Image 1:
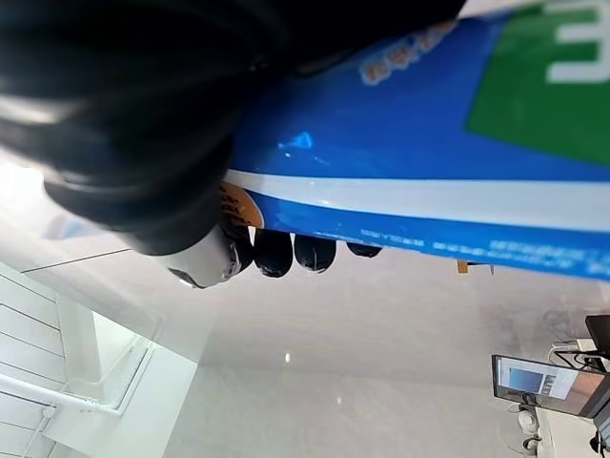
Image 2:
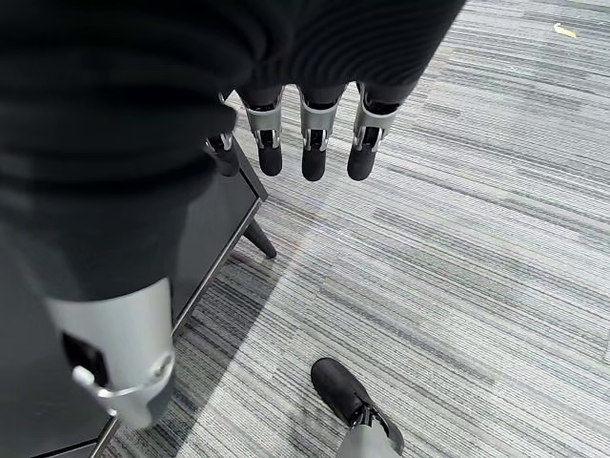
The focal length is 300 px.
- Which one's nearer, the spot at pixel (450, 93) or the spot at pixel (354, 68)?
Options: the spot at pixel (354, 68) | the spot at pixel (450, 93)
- the spot at pixel (354, 68)
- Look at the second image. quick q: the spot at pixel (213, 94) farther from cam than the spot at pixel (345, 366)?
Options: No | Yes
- No
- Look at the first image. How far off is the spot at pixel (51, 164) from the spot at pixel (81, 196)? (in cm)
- 0.9 centimeters.
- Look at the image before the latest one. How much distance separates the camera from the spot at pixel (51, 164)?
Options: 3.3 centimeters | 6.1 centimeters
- 6.1 centimeters
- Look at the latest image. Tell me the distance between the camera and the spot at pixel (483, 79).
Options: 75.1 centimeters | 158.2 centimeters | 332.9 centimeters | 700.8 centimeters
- 75.1 centimeters
